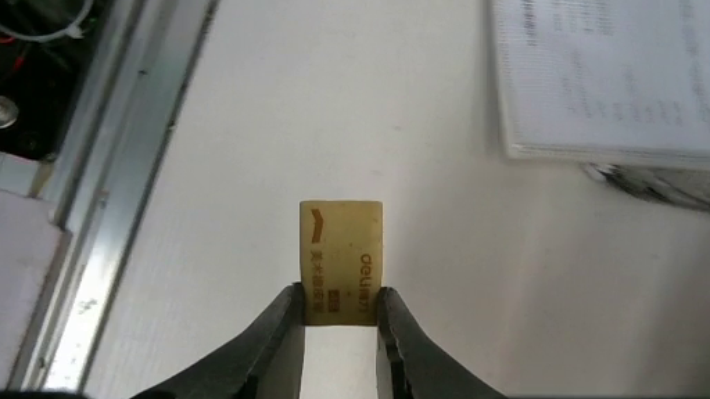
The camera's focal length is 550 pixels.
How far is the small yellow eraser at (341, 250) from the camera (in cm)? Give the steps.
Actual size ≈ 3.3 cm
Edge pixels: (341, 201), (341, 324)
Apparent size = 324 − 201 = 123 px
Depth = focal length × actual size / apparent size = 550 × 3.3 / 123 = 14.8 cm
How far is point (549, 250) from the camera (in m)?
0.377
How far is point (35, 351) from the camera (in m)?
0.325
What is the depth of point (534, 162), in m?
0.381
